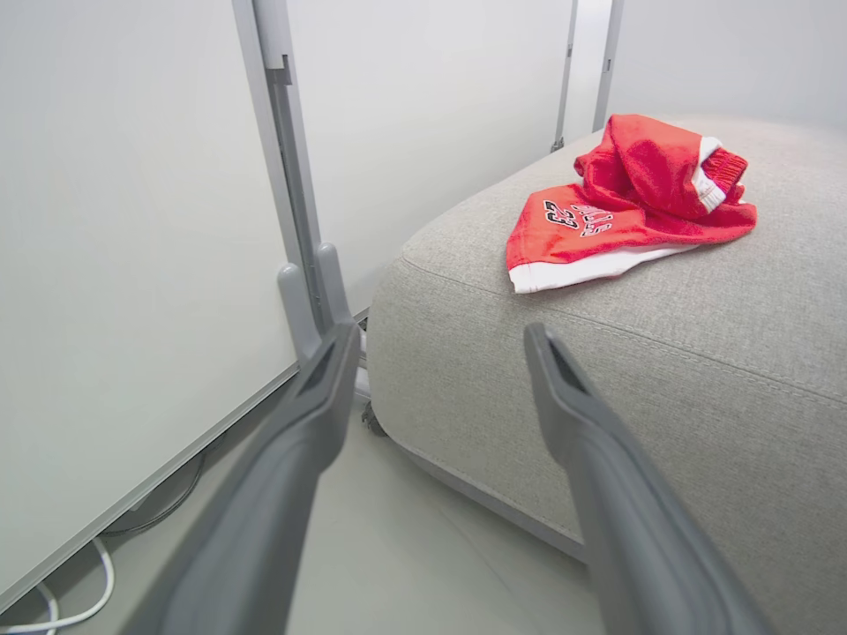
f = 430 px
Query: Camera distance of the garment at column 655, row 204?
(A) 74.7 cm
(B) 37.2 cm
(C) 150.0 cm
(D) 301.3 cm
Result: B
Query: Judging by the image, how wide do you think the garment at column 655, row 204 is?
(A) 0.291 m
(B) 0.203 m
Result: B
